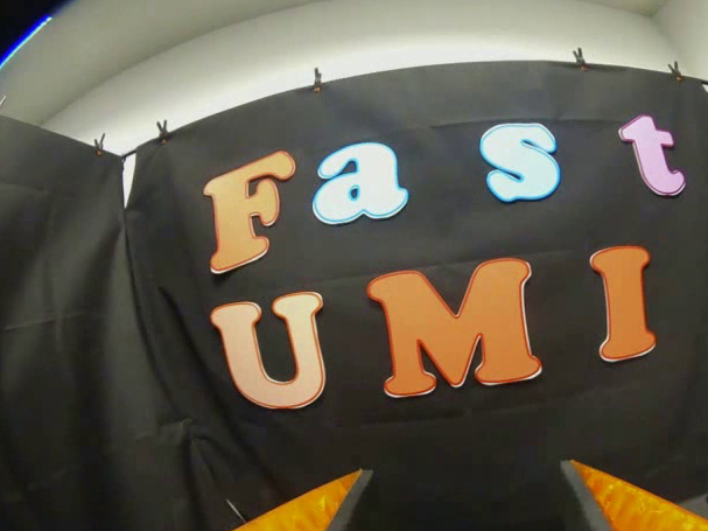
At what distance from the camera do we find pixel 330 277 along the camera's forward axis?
3.143 ft

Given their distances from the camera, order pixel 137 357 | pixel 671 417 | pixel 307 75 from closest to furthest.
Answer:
pixel 671 417
pixel 137 357
pixel 307 75

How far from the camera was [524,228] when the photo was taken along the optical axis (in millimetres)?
861

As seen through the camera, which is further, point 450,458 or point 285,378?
point 285,378

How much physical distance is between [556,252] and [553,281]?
85 millimetres

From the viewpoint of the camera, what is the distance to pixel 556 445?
2.500 feet

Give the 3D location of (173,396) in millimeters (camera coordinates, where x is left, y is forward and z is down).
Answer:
(580, 1012, 409)

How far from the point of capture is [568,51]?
0.959 m

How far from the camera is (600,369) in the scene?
764mm

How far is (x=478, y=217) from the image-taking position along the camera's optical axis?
0.895m

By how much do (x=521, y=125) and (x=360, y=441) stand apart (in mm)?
1067

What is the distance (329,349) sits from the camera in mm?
940

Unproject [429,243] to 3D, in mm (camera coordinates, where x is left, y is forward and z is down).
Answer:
(-180, 911, -63)

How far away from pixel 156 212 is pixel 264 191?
415 mm

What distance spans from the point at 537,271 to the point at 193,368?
1008 millimetres

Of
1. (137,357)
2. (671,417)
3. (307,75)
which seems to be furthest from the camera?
(307,75)

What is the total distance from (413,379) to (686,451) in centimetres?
85.1

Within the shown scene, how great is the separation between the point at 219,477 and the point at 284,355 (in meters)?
0.543

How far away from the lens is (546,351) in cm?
80.7

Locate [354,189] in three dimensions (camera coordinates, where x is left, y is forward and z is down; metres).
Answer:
(0.008, 0.985, -0.226)

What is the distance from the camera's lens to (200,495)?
0.922m

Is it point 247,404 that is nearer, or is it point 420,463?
point 420,463

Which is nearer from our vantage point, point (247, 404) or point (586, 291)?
point (586, 291)
